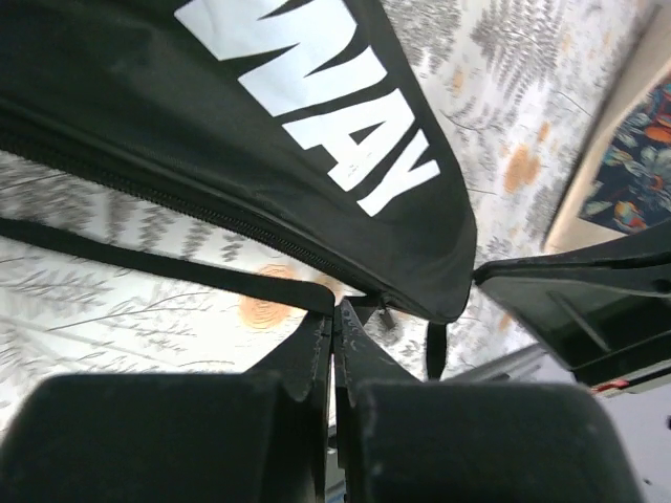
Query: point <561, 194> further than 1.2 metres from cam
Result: no
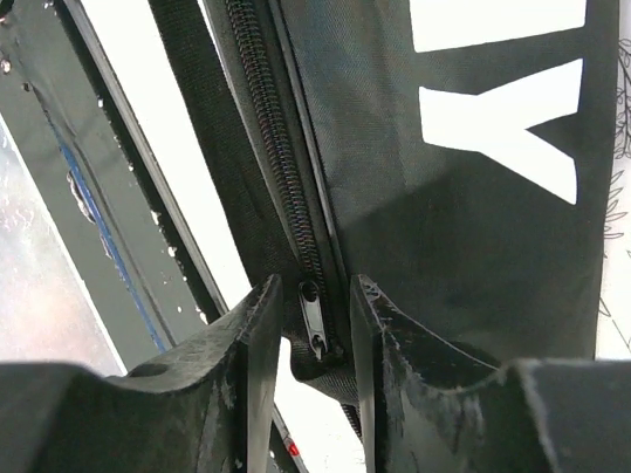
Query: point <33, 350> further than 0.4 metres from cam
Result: yes
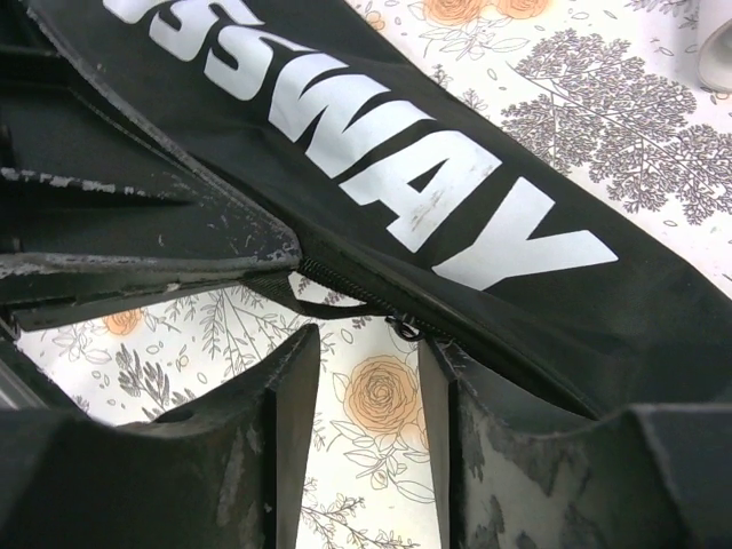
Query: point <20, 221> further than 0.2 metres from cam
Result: no
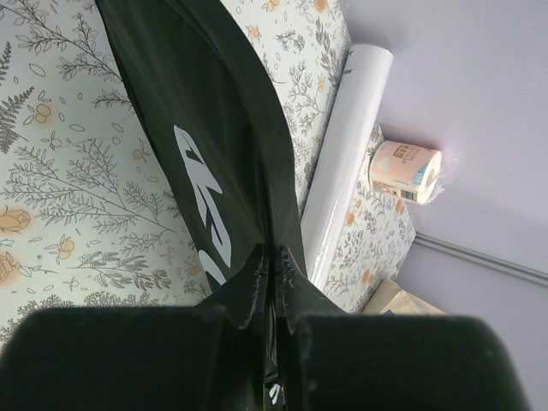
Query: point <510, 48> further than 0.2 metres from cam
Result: yes
